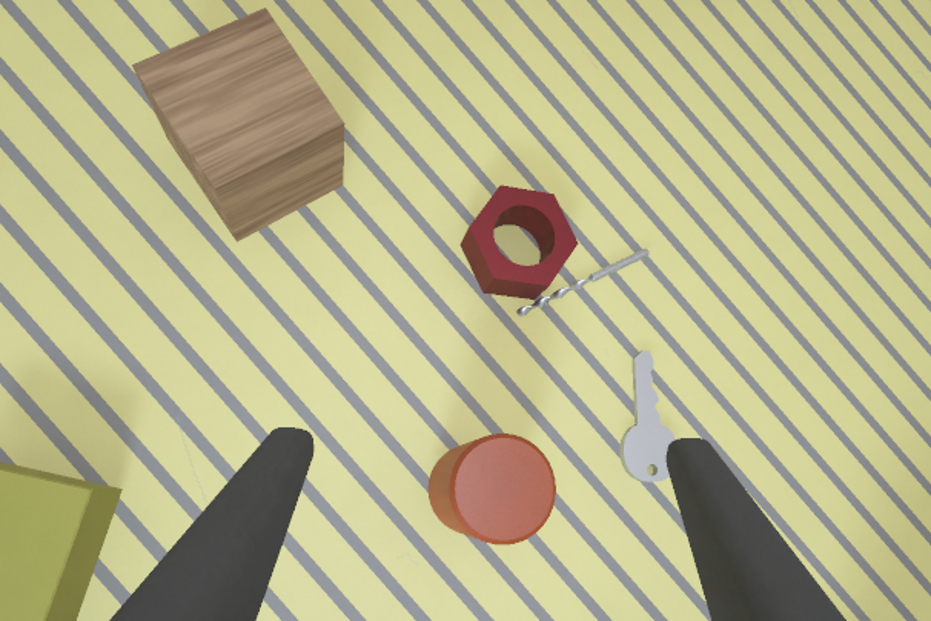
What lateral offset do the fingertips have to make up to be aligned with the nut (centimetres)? The side-to-side move that centers the gripper on the nut is 1.3 cm right.
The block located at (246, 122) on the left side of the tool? Yes.
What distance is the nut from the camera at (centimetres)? In camera coordinates, the nut has a depth of 22.8 cm.
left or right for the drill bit To bring the tool in line with the drill bit, nudge it right.
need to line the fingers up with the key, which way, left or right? The side of the gripper that the key is on is the right.
